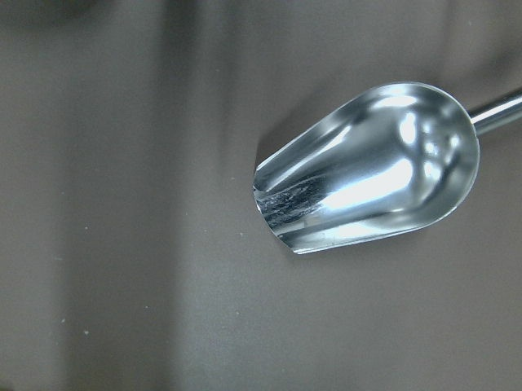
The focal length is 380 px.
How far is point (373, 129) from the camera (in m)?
0.250
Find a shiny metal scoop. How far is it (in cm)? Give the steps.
Pixel: (367, 164)
Endpoints: (254, 194), (478, 138)
Size in pixels = sqrt((478 - 254)**2 + (194 - 138)**2) = 231 px
Physical size ~ 14.7 cm
Distance = focal length * physical size / size in pixels = 380 * 14.7 / 231 = 24.2 cm
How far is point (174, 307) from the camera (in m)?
0.288
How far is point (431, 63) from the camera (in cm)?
26.7
